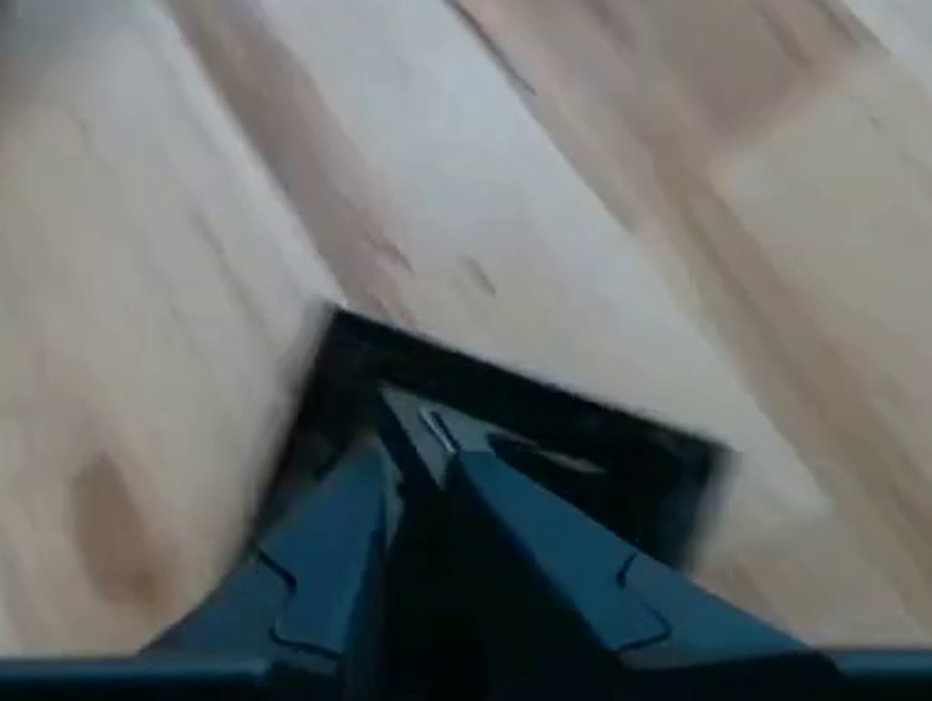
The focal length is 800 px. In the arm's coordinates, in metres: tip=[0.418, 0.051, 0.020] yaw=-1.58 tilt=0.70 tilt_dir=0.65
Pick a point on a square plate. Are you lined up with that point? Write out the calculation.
Square plate: pixel (536, 447)
Going straight down, the gripper lands at: (441, 485)
Error right in the picture ≈ 0.012 m
Error up in the picture ≈ 0.005 m
Picture right, in the arm's axes = (cos(yaw), sin(yaw)) = (cos(-1.58), sin(-1.58)) = (-0.009, -1.000)
Picture up, in the arm's axes = (-sin(yaw), cos(yaw)) = (1.000, -0.009)
Move = error right × picture right + error up × picture up = 0.012 × (-0.009, -1.000) + 0.005 × (1.000, -0.009) = (0.005, -0.012) m
Goal = tip + move = (0.418, 0.051) + (0.005, -0.012) = (0.423, 0.039) m
Length of the move = √(0.005² + (-0.012)²) = 0.013 m
Lined up (within 0.02 m)? 0.013 < 0.02, so yes
